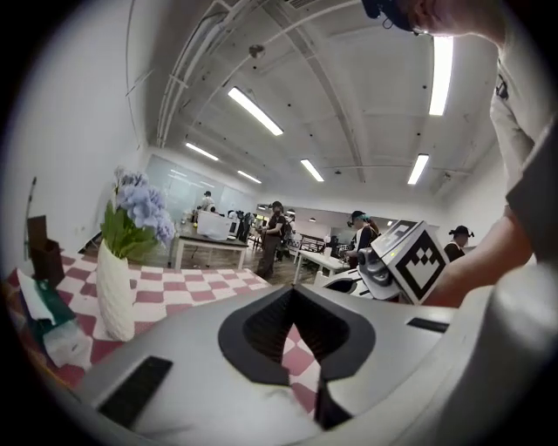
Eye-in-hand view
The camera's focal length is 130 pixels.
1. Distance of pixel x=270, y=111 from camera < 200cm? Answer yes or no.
no
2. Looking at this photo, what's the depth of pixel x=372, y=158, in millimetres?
2989mm
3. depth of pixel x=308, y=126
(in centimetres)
276cm
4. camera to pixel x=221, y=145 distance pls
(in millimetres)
4100mm
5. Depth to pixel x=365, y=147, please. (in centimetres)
268cm
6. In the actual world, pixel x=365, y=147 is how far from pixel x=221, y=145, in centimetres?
458cm
